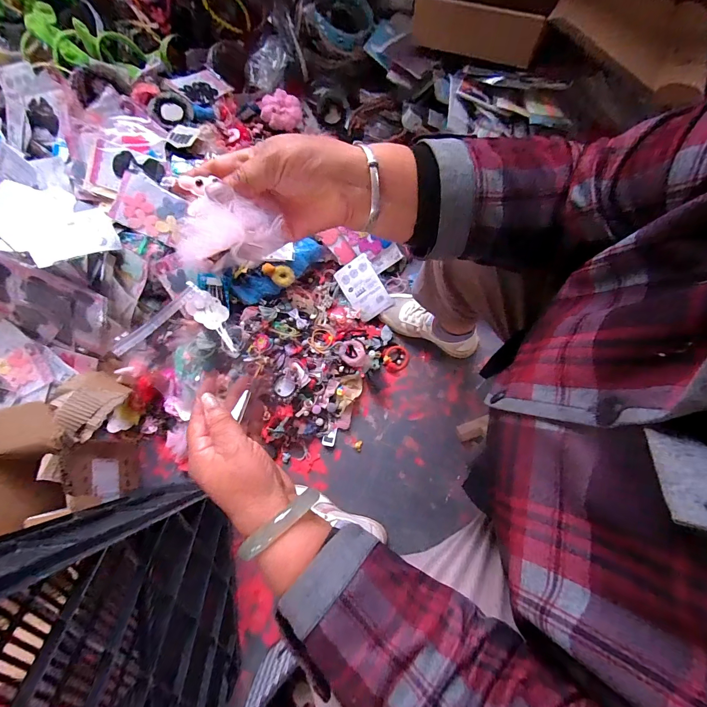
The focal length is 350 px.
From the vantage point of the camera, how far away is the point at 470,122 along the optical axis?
785 millimetres

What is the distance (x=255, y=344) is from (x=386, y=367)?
0.989 feet

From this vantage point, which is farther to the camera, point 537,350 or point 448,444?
point 448,444

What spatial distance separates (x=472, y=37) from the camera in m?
0.798

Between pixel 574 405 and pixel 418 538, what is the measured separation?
608mm

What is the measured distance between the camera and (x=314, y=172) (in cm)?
25.8

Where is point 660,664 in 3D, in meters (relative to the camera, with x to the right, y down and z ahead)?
(0.138, 0.140, 0.157)

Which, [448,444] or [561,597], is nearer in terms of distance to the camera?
[561,597]

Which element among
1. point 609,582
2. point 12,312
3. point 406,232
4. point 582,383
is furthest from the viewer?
point 12,312

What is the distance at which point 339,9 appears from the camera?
0.873 meters

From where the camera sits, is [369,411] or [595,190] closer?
[595,190]

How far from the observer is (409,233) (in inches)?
11.53

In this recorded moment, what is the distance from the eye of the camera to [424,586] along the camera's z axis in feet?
0.917

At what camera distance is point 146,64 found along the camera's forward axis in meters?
0.816

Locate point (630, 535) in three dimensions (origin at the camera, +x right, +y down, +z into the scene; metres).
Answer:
(0.141, 0.093, 0.179)

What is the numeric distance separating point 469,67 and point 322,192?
767 millimetres

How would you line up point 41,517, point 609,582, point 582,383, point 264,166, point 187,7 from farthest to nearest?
point 187,7 → point 41,517 → point 264,166 → point 582,383 → point 609,582

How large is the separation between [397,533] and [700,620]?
0.642 m

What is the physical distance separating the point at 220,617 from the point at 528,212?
82.2 cm

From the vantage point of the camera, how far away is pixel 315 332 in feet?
2.614

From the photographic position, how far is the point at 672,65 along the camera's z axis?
778 mm

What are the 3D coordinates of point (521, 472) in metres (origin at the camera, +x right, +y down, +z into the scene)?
(0.121, 0.086, 0.253)

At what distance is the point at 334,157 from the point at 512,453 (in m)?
0.258
